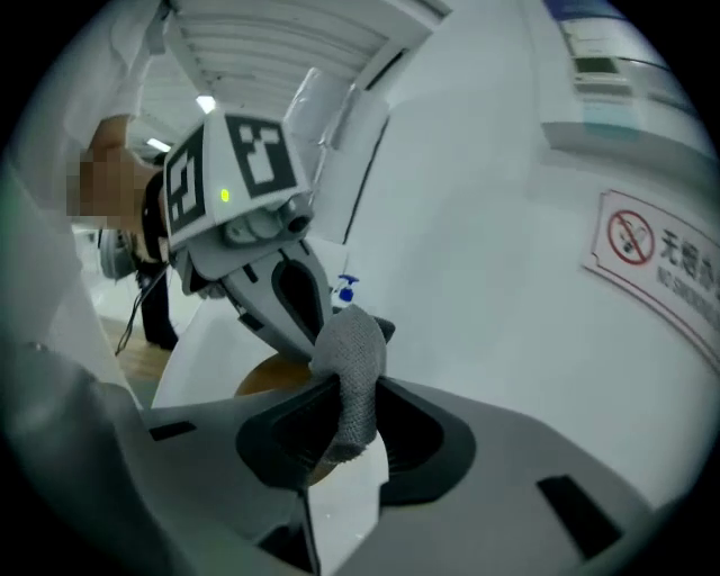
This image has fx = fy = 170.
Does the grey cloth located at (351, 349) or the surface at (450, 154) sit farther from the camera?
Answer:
surface at (450, 154)
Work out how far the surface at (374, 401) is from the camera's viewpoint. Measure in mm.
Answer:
90
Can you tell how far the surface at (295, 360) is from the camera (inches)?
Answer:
4.9
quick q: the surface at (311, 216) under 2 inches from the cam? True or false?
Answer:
False
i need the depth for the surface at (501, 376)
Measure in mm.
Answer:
172
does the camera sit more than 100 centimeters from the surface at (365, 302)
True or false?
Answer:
False
